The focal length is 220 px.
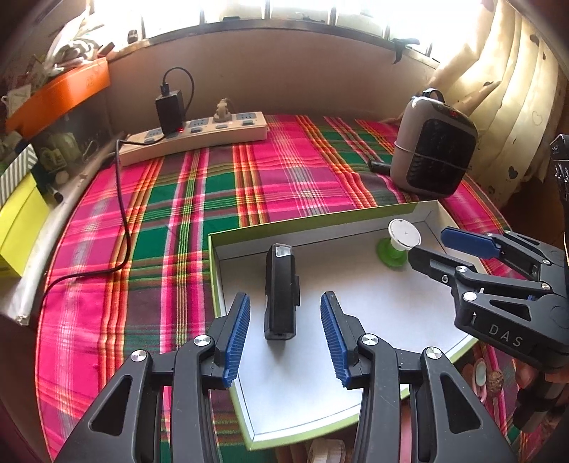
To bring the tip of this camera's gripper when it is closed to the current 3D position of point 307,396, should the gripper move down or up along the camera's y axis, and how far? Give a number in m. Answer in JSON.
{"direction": "down", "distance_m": 0.069}

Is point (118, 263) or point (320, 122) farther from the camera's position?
point (320, 122)

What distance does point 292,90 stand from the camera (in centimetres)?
40.4

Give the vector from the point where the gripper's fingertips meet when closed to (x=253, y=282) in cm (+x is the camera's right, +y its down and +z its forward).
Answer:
(-2.4, -0.2, 4.2)

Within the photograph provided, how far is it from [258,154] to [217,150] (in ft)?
0.22

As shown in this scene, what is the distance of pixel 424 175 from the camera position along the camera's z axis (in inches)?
9.05

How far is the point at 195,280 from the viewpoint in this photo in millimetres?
171

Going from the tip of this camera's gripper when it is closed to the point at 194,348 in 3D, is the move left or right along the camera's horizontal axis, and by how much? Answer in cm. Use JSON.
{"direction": "left", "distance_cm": 3.4}

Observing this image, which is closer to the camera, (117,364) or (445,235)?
(117,364)

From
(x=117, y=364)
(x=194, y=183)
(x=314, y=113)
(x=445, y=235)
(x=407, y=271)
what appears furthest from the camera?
(x=314, y=113)

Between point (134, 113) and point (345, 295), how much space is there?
1.848 feet

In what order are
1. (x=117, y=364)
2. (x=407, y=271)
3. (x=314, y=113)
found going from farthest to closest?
(x=314, y=113)
(x=407, y=271)
(x=117, y=364)

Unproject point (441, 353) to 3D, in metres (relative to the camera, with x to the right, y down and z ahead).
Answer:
(0.061, 0.044, 0.061)

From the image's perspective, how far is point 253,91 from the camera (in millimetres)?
396

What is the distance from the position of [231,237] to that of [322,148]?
23.1cm

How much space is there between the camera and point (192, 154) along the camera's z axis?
11.56 inches

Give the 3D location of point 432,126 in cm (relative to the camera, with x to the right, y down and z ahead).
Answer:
(17.0, -13.2, 18.3)

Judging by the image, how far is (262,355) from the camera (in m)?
0.14

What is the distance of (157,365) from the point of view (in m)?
0.06

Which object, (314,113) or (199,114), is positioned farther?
(314,113)

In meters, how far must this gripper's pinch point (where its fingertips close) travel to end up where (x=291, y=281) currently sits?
0.02

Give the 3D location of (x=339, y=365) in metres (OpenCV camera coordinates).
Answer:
(0.022, 0.049, 0.076)

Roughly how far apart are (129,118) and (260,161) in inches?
15.50

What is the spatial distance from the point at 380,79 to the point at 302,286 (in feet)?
1.70

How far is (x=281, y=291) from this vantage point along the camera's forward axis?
0.14 m

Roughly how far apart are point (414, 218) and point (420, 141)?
92mm

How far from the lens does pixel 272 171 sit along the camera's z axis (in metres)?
0.27
